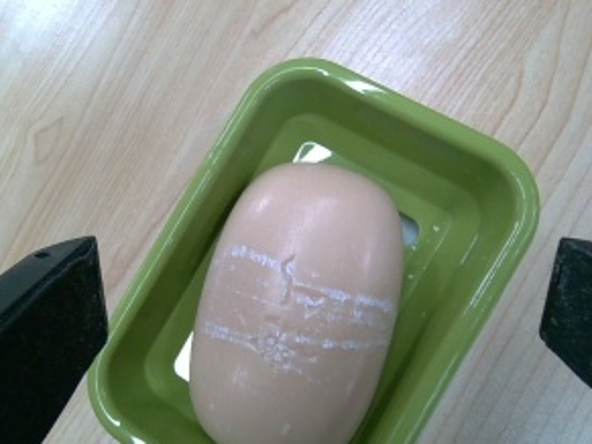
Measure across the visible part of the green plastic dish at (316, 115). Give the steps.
Real size ≈ 9.1 cm
Opposite edges: (172, 217), (450, 378)
Size in the image = √((450 - 172)² + (378 - 217)²) = 321 px
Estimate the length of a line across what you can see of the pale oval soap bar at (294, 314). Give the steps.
Real size ≈ 5.5 cm
Opposite edges: (204, 291), (389, 340)
Size in the image = √((389 - 204)² + (340 - 291)²) = 191 px
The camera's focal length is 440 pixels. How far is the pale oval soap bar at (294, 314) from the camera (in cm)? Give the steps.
Depth = focal length · real size / size in the image = 440 · 5.5 / 191 = 12.7 cm
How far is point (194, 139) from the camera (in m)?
0.175
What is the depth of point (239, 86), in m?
0.175
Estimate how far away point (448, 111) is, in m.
0.160
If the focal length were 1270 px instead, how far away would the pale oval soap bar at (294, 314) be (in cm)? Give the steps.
Depth = focal length · real size / size in the image = 1270 · 5.5 / 191 = 36.6 cm
